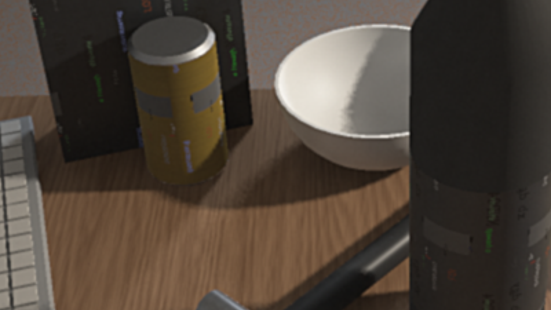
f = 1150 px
Query: is the bowl @ (350, 95) closer than 15 inches to the camera
Result: No
Query: is the point at (170, 258) closer than 80 inches to the camera
Result: Yes
Query: is the point at (400, 42) closer than 90 inches to the camera
Result: Yes
Query: is the point at (168, 101) closer than 22 inches to the camera
Result: No
